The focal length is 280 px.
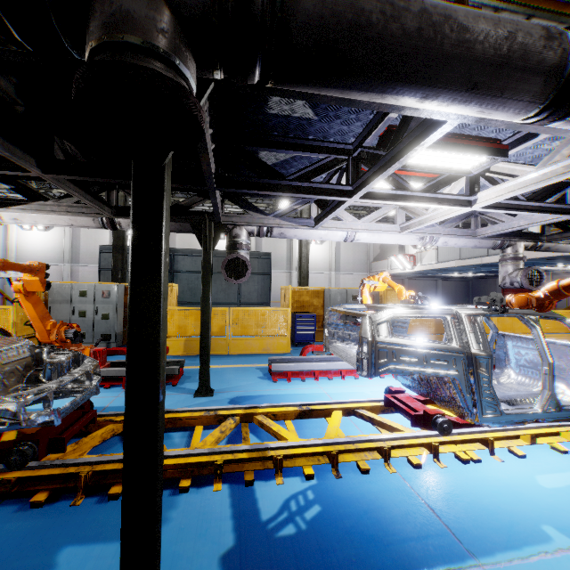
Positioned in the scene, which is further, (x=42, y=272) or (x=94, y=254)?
(x=94, y=254)

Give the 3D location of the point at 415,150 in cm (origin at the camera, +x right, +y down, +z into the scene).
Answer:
(123, -127, 269)

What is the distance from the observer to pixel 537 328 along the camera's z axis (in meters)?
3.74

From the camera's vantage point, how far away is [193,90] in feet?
4.87

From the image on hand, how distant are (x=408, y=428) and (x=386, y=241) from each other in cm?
413

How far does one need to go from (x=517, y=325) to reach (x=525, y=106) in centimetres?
1233

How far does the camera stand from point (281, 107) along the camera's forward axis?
11.0 feet

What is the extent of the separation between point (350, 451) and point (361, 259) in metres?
27.4

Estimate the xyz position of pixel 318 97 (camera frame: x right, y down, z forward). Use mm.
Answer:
(233, -1309, 1989)

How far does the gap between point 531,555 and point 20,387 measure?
5.63 meters

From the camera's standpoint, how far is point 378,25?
144 cm

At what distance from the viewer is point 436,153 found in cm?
369

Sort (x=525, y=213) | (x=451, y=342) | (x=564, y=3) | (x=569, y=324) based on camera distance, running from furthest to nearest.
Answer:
1. (x=525, y=213)
2. (x=569, y=324)
3. (x=451, y=342)
4. (x=564, y=3)

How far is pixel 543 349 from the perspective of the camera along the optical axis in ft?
12.0

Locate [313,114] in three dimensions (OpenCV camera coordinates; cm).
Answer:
(34, -208, 347)

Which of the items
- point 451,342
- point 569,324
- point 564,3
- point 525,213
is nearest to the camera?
point 564,3

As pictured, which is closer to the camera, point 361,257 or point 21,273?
point 21,273

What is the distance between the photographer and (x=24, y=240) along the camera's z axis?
951 inches

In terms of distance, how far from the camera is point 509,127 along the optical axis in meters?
2.31

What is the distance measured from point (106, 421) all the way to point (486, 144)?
6.24 meters

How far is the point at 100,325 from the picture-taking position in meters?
9.64

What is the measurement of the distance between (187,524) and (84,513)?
972 mm
